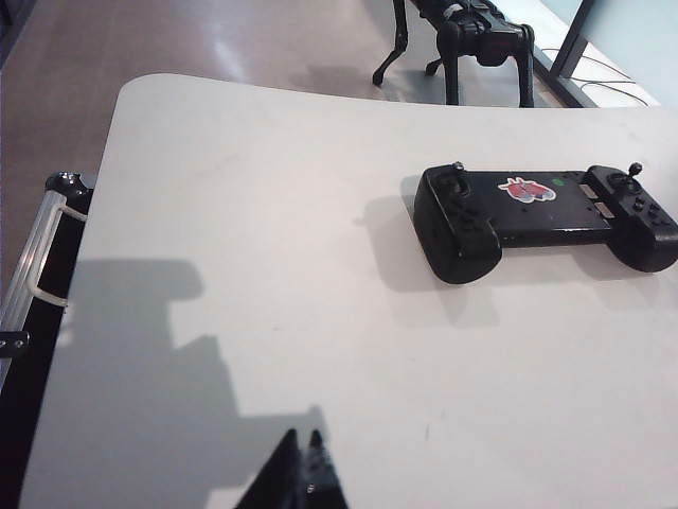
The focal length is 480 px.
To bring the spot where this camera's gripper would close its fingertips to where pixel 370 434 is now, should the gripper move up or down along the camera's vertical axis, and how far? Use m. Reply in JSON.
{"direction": "down", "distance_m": 0.065}

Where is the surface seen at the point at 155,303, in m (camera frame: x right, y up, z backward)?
(-0.124, -0.031, -0.311)

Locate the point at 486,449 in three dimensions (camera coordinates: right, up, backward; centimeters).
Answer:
(8.1, -11.3, -28.3)

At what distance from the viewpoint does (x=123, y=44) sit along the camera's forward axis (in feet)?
6.358

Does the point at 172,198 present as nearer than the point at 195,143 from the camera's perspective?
Yes

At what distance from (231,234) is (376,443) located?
0.183 m

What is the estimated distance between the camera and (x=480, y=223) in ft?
1.173

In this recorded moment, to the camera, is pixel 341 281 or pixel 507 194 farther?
pixel 507 194

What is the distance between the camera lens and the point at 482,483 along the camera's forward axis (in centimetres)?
26.9

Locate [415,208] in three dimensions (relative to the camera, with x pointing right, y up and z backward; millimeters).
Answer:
(57, 40, -404)

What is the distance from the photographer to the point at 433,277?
1.208ft

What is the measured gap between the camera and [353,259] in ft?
1.204

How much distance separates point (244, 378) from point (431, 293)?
0.490 ft

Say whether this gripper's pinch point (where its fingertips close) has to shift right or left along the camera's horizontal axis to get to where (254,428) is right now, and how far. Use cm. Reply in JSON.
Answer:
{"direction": "left", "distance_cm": 4.2}

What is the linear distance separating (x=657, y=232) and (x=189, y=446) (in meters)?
0.373

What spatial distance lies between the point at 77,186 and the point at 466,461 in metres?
0.611

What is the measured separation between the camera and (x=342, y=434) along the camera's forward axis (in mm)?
274

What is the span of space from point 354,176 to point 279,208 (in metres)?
0.084

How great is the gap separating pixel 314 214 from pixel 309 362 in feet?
0.447

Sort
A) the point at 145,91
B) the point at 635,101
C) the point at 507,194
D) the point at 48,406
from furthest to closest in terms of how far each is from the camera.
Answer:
1. the point at 635,101
2. the point at 145,91
3. the point at 507,194
4. the point at 48,406

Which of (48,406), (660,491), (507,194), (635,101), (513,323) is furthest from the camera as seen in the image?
(635,101)

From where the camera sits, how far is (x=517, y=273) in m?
0.387

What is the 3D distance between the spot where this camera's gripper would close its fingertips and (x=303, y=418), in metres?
0.190

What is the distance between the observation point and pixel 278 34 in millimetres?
2215

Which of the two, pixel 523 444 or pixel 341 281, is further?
pixel 341 281

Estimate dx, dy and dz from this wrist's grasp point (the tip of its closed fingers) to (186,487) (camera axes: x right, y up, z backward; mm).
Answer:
(-71, -78, -147)

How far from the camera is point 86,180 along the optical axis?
665mm
